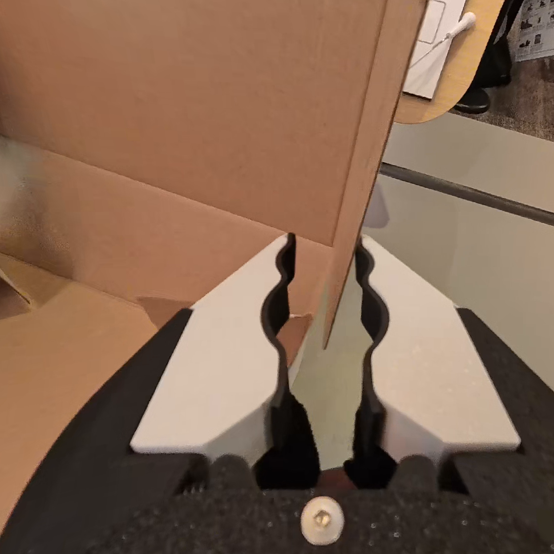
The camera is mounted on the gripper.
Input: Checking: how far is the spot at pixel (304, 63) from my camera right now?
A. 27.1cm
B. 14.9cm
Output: B.
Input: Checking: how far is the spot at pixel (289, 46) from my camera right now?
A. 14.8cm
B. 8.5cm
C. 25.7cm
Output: A.
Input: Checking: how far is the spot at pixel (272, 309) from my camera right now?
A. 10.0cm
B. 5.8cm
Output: A.
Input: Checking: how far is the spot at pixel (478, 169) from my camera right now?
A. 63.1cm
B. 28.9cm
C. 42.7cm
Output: C.
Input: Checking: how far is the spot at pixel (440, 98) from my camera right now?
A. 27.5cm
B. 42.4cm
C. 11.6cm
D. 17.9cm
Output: A.
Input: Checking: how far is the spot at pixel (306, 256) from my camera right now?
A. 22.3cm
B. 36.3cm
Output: A.
